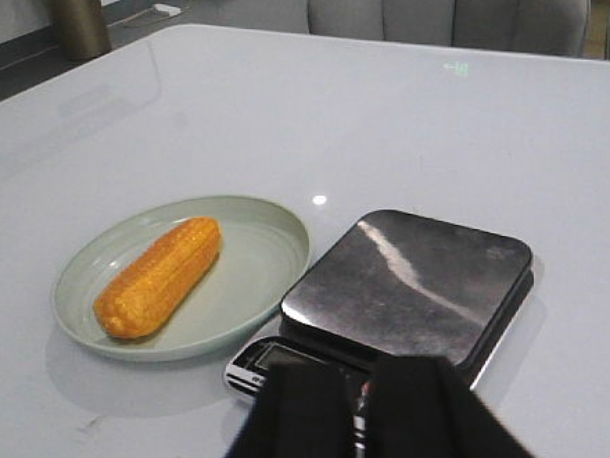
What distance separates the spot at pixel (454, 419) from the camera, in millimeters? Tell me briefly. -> The z-distance from the camera to the spot at pixel (454, 419) is 90 mm.
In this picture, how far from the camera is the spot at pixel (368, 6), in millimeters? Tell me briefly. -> From the lens, the spot at pixel (368, 6) is about 1218 mm away.
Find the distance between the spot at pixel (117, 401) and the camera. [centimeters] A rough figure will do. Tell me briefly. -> The distance from the camera to the spot at pixel (117, 401) is 46 cm.
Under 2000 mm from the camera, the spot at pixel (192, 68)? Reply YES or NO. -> YES
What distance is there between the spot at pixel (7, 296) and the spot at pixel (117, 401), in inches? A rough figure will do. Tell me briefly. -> The distance from the spot at pixel (7, 296) to the spot at pixel (117, 401) is 7 in.
